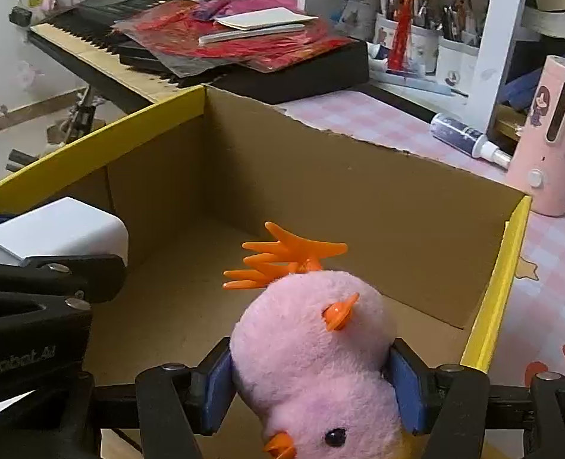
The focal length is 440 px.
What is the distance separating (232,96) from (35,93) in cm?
247.0

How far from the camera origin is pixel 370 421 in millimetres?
106

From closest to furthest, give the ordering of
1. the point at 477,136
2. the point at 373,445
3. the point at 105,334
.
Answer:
the point at 373,445 < the point at 105,334 < the point at 477,136

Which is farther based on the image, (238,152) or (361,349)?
(238,152)

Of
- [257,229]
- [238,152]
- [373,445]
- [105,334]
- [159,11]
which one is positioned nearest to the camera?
[373,445]

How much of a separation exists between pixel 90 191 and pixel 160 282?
0.091 metres

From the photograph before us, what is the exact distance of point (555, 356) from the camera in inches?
10.90

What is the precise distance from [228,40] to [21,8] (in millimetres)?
2052

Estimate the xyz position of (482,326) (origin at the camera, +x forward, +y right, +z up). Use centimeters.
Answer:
(15.7, 7.7, -3.8)

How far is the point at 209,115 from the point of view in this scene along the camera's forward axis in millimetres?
322

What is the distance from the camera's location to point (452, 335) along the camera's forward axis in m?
0.290

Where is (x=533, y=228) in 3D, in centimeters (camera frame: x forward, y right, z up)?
(40.7, 25.8, 0.2)

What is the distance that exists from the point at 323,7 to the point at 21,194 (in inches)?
29.22

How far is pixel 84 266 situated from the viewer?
0.145 m

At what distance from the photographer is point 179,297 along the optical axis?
1.009 feet

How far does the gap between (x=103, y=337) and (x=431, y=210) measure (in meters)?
0.226

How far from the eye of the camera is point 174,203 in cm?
33.8

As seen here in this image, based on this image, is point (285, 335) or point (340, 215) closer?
point (285, 335)

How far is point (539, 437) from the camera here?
6.2cm

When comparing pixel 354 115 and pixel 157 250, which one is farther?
pixel 354 115

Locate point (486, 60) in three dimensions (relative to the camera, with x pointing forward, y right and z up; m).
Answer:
(0.491, 0.254, 0.216)

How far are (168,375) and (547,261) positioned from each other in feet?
1.270

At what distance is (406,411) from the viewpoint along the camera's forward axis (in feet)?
0.334
